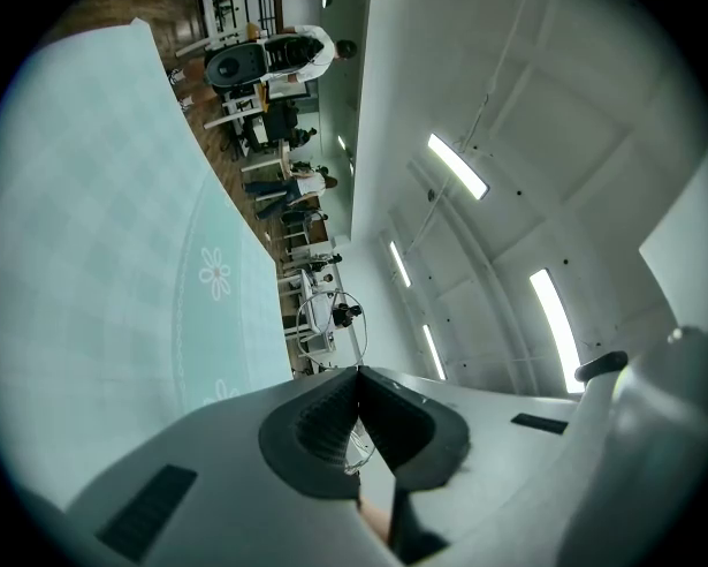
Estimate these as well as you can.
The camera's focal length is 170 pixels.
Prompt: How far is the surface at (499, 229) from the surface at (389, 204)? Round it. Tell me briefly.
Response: The real-world distance between the surface at (499, 229) and the surface at (389, 204) is approximately 291 cm.

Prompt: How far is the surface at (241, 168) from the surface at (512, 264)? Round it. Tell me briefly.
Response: The real-world distance between the surface at (241, 168) and the surface at (512, 264) is approximately 437 cm.

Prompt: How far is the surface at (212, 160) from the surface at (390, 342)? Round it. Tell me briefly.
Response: The real-world distance between the surface at (212, 160) and the surface at (390, 342) is approximately 465 cm.

